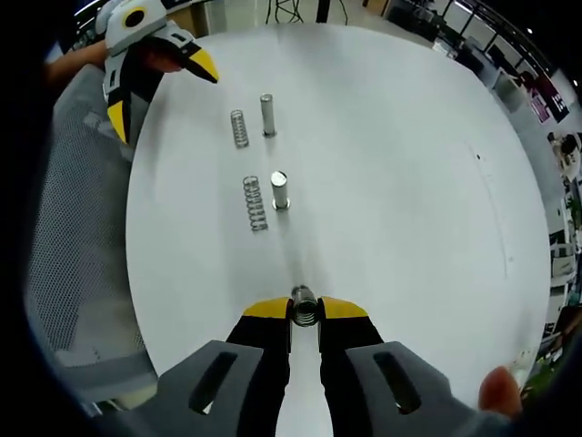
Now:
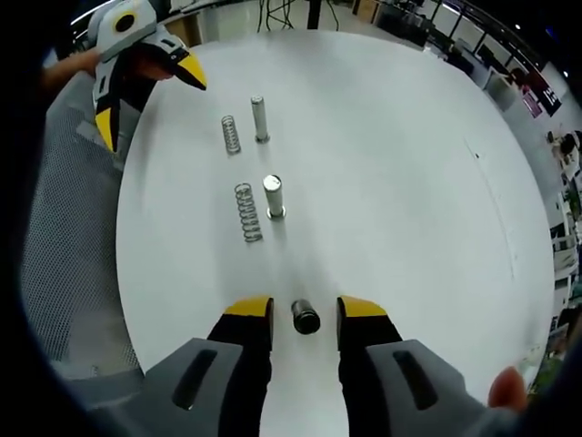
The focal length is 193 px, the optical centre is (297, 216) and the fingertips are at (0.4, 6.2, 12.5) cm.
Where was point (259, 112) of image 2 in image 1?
[268, 109]
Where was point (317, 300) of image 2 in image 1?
[317, 290]
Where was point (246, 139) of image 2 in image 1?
[254, 134]
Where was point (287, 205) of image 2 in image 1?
[292, 197]
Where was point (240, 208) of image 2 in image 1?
[248, 200]
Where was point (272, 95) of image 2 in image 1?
[280, 90]
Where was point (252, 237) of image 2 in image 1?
[258, 226]
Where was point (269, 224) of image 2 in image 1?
[274, 215]
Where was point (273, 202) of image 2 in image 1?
[278, 196]
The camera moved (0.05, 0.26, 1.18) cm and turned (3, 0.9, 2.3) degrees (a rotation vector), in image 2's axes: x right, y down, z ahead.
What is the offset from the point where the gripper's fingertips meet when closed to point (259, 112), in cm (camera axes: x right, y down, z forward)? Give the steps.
In image 1: (268, 109)
Lens distortion: too large to triangulate
Depth by eye ≈ 15.8 cm
Right of the camera ≈ -3.5 cm
Down from the camera ≈ -9.7 cm
From the fingertips = (right, down, depth) - fingertips = (-3.5, -9.7, 15.8) - (0.4, 6.2, 12.5) = (-3.9, -15.9, 3.3) cm
Would closing now pinch that exact spot? no
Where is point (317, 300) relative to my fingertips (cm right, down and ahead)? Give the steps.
In image 1: (317, 290)
Lens distortion: small
Corrected for the turn = (317, 290) rotated by (-3, -0.9, -2.3) degrees = (318, 301)
Shift in x = 318 - 317 = 1 px, too small to triangulate
Depth by eye ≈ 15.1 cm
Right of the camera ≈ 1.7 cm
Down from the camera ≈ 7.0 cm
From the fingertips = (right, down, depth) - fingertips = (1.7, 7.0, 15.1) - (0.4, 6.2, 12.5) = (1.3, 0.8, 2.6) cm
Would closing now pinch that exact spot? no
